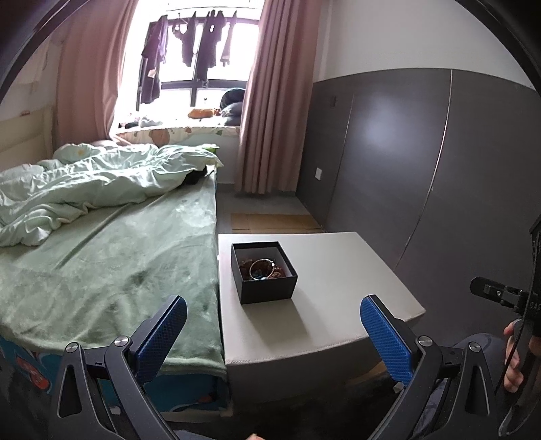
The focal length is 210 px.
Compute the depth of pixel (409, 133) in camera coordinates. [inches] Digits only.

27.4

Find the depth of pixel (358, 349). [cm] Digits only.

33.1

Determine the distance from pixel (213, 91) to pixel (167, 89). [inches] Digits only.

24.2

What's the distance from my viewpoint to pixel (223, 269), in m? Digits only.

0.428

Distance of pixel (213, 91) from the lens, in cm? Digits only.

209.4

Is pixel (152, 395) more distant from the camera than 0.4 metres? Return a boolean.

False

